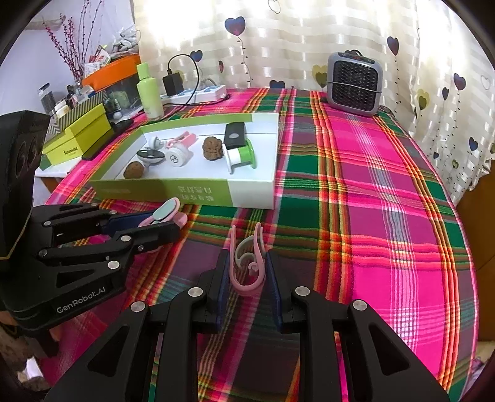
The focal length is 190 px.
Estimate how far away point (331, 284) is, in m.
0.123
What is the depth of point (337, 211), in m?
0.165
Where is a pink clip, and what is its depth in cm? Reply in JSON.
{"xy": [256, 265], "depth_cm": 11.2}
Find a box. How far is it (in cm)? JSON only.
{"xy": [203, 182], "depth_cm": 16.1}
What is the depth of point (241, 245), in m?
0.124
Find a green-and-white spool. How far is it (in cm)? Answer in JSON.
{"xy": [243, 155], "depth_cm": 20.0}
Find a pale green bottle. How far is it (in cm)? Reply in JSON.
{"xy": [148, 91], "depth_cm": 33.9}
